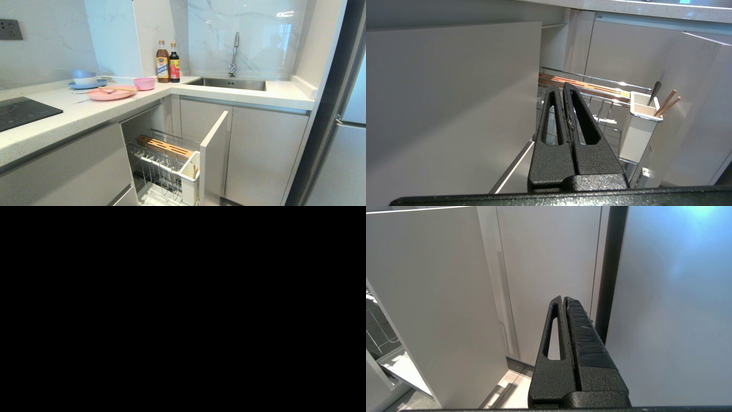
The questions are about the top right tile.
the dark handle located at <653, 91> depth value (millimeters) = 568
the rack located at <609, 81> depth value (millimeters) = 789
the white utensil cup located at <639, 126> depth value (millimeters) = 480
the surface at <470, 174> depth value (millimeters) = 326
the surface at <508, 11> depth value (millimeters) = 323
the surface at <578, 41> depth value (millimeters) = 783
